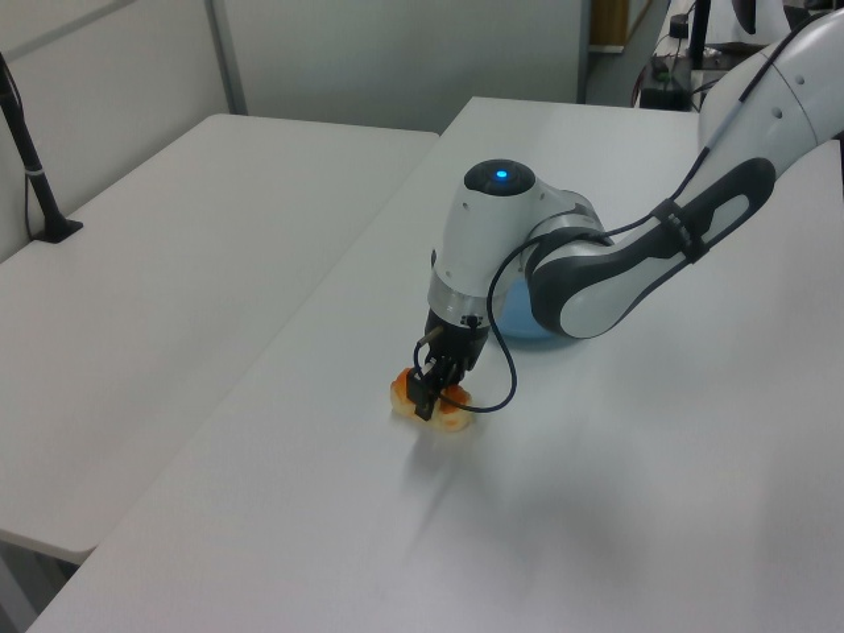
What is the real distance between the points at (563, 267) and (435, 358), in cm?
22.3
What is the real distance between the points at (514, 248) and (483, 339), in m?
0.141
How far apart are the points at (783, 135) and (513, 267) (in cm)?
29.0
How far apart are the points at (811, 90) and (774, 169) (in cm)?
7.6
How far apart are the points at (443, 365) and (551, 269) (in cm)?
22.0
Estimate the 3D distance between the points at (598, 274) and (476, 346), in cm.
20.7
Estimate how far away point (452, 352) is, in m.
0.927
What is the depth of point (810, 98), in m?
0.737
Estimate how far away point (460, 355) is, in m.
0.930
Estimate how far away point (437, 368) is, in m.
0.945
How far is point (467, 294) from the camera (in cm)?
86.3
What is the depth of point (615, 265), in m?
0.764
